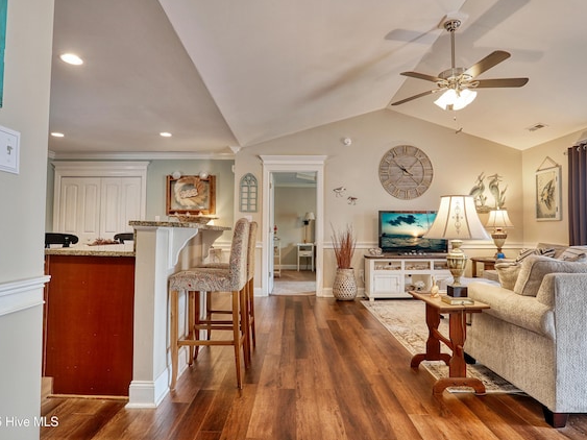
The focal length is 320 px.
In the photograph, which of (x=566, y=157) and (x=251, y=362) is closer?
(x=251, y=362)

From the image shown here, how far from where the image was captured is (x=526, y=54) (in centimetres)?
324

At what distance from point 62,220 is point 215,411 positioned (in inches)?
222

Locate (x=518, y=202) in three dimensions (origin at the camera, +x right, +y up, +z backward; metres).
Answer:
(3.72, 0.28, -5.33)

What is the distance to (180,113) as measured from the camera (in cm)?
380

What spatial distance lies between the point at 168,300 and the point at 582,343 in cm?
238

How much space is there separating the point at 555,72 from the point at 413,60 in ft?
4.73

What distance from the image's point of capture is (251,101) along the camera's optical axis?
3.70 m

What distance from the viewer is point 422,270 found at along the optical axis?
485cm

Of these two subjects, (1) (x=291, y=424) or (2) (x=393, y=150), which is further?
(2) (x=393, y=150)

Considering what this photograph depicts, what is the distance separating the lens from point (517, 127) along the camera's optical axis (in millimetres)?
4703

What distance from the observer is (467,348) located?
253 cm

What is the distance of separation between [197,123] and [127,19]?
82.3 inches

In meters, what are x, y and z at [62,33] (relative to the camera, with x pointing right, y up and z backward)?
(-1.58, 1.27, -2.23)

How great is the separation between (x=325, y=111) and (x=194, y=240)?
285 cm

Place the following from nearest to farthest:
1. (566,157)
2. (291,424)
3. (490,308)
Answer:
(291,424) → (490,308) → (566,157)

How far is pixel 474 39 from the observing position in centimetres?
327

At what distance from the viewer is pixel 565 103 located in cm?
383

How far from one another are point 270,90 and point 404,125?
2.75 m

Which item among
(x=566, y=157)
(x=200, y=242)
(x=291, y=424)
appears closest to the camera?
(x=291, y=424)

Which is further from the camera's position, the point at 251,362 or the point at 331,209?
the point at 331,209

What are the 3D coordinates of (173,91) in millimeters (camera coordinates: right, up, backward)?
(-1166, 1253, -3172)

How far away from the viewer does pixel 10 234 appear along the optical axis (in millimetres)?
877
